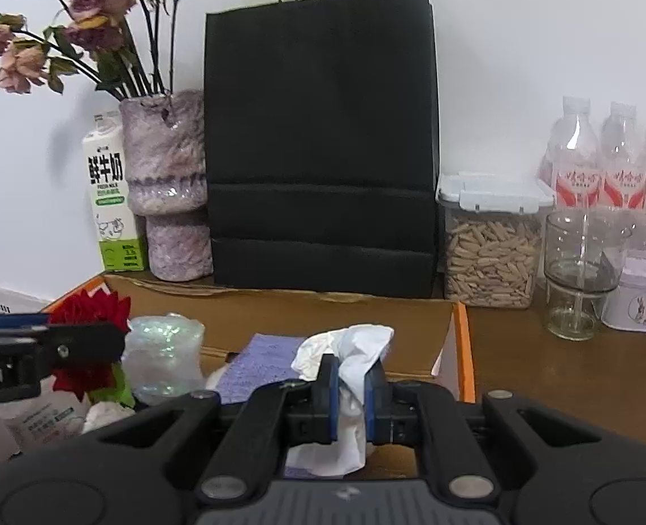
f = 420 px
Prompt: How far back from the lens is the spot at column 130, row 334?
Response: 24.5 cm

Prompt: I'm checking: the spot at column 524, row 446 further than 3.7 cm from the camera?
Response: yes

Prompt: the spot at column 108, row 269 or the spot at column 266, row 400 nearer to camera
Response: the spot at column 266, row 400

